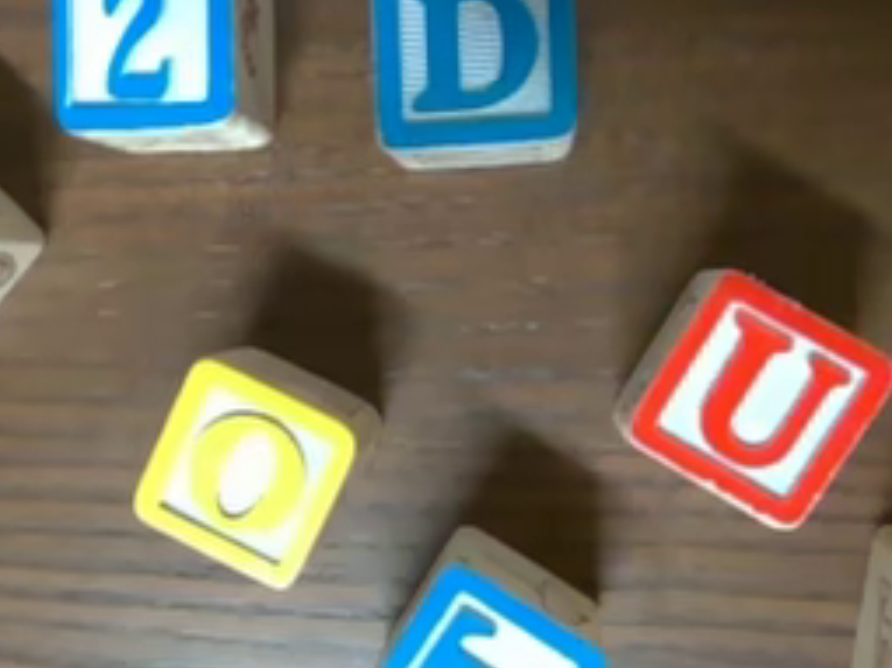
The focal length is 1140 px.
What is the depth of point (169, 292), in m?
0.214
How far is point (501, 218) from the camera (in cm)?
20.2
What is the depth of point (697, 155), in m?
0.195
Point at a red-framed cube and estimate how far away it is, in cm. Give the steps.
Location: (753, 393)
Opposite edges: (658, 339), (847, 452)
Size in pixels = sqrt((847 - 658)^2 + (452 - 339)^2) = 220 px
True size ≈ 3.2 cm
Distance = focal length * true size / size in pixels = 1140 * 3.2 / 220 = 16.6 cm
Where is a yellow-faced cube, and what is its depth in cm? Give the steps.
Location: (264, 431)
Opposite edges: (170, 420), (333, 502)
Size in pixels = sqrt((333 - 170)^2 + (502 - 420)^2) = 182 px
True size ≈ 3.0 cm
Distance = focal length * true size / size in pixels = 1140 * 3.0 / 182 = 18.8 cm
